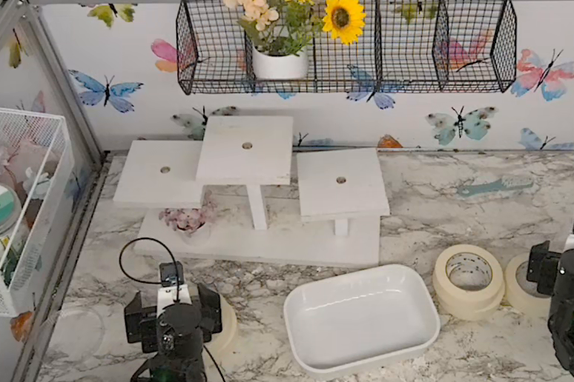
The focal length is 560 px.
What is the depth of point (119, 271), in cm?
72.9
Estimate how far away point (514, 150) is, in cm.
126.5
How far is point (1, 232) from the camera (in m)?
0.661
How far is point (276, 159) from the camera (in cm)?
90.9
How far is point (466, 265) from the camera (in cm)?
100.7
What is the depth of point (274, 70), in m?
0.939
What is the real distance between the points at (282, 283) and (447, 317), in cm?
30.3
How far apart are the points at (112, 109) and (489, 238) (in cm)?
81.9
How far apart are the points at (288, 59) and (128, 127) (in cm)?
47.2
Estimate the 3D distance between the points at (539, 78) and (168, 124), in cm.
78.1
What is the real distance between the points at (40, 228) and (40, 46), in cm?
48.2
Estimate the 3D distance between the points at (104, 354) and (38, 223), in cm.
32.6
